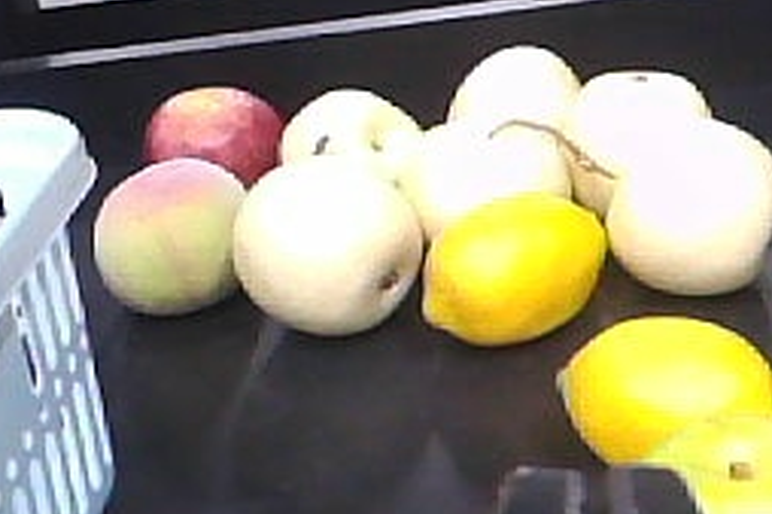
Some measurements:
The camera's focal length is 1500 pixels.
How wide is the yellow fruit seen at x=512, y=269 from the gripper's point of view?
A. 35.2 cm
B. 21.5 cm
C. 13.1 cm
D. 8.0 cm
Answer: D. 8.0 cm
